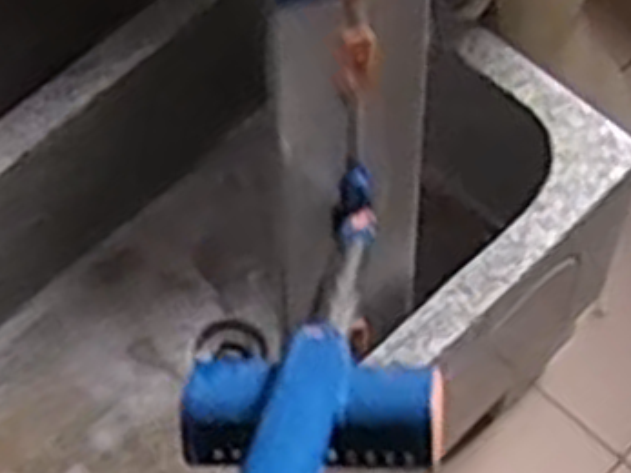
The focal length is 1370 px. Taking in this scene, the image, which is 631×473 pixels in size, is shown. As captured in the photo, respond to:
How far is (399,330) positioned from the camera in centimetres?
99.9

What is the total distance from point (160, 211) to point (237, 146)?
9.3cm

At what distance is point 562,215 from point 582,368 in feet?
1.295

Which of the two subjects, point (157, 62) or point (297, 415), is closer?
point (297, 415)

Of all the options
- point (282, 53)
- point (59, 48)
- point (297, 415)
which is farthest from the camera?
point (59, 48)

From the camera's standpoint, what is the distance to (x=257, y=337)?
1.210 metres

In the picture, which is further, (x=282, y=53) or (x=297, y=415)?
(x=282, y=53)

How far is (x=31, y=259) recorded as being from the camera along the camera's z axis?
1216mm

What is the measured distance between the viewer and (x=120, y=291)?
1.264 meters

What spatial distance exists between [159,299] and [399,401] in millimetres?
617

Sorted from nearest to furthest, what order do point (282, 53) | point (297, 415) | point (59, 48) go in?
point (297, 415), point (282, 53), point (59, 48)

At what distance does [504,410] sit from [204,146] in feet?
1.334

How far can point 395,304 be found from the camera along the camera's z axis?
1.039 metres

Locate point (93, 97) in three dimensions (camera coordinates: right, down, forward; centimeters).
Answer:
(-18.2, -11.5, 113.4)

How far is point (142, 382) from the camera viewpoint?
1.212 m

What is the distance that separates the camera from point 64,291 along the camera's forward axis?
125.8 centimetres

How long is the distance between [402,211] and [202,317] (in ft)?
1.098

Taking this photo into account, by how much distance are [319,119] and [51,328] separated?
480mm

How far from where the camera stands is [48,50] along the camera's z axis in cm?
107.5

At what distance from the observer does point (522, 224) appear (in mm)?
1035

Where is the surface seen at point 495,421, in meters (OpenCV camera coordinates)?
(0.182, 0.186, 1.376)

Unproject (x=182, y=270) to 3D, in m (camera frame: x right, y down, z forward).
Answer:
(-0.119, 0.030, 1.236)
